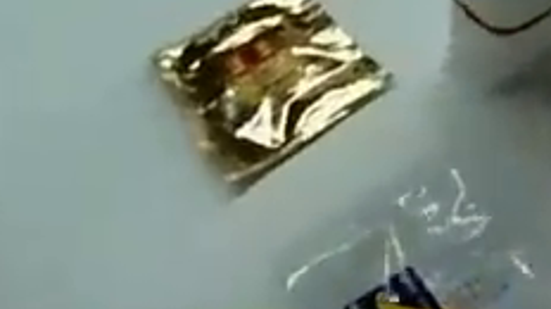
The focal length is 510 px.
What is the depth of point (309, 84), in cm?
16.4
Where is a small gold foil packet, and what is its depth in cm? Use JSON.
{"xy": [274, 72], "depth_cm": 16.9}
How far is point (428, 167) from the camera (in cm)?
14.5
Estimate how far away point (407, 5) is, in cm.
18.1
